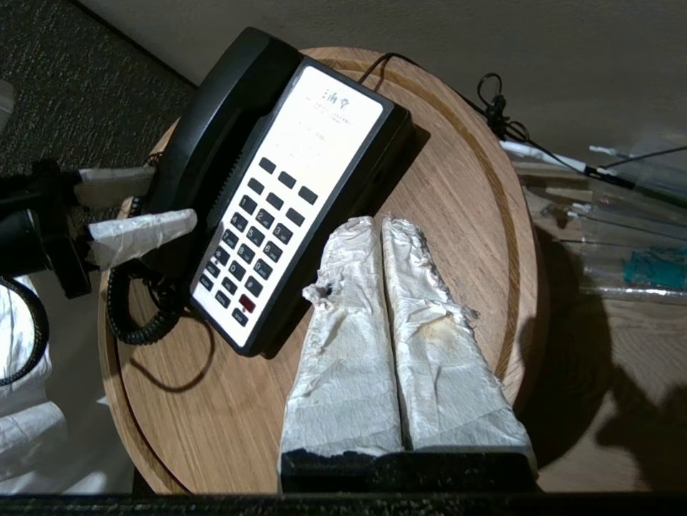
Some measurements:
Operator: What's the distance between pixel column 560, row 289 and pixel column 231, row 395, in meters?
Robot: Best guess: 0.645m.
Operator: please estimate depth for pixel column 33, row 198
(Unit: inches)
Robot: Pixel column 33, row 198 sits about 11.2in away.
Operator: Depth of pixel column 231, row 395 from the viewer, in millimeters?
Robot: Maybe 378mm.
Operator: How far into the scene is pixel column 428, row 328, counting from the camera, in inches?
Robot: 3.5in.
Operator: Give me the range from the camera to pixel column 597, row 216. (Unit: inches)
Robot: Approximately 28.4in.
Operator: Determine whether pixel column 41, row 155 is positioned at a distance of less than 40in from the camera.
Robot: Yes
